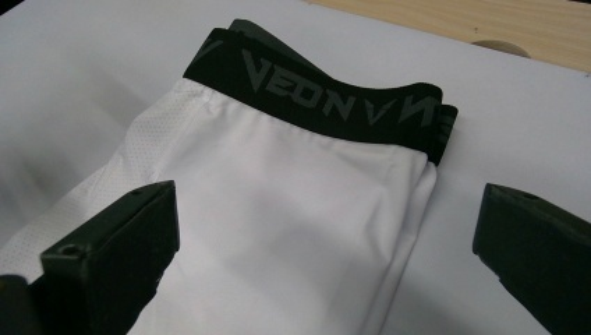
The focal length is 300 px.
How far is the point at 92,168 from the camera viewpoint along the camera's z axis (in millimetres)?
212

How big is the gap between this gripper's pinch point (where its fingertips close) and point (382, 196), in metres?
0.054

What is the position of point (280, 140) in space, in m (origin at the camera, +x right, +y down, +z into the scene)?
(-0.008, -0.015, 0.171)

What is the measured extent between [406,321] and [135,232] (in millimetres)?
111

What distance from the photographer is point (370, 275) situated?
0.446 feet

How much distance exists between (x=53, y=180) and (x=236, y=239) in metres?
0.155

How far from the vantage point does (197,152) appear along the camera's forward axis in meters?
0.183

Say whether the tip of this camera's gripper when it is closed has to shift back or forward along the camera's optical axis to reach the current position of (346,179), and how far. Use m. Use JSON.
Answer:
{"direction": "forward", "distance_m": 0.050}

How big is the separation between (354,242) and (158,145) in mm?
125

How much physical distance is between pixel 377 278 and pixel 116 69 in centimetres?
28.2

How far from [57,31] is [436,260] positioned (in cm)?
45.1

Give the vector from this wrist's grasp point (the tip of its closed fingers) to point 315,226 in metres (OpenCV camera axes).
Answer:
(0.002, 0.024, 0.042)

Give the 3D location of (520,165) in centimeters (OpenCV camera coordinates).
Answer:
(11.1, -0.1, 14.8)

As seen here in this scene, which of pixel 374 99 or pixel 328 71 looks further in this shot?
pixel 328 71

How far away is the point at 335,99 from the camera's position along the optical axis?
167 mm

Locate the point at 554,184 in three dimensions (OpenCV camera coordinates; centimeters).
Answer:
(12.0, 0.8, 14.0)

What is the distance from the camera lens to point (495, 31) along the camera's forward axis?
229mm

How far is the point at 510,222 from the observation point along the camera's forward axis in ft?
0.248

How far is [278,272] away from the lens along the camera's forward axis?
14.6 cm

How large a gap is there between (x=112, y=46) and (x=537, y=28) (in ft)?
1.210

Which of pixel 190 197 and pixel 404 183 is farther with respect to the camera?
pixel 190 197

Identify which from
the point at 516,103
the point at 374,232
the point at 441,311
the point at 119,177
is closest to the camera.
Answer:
the point at 441,311

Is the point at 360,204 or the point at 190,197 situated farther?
the point at 190,197

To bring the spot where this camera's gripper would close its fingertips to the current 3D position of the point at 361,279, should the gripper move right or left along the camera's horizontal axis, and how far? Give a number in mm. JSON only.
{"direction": "right", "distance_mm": 21}

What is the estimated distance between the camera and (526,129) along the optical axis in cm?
15.8

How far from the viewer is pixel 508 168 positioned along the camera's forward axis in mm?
149

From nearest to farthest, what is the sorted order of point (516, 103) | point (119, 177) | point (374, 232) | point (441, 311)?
point (441, 311) < point (374, 232) < point (516, 103) < point (119, 177)
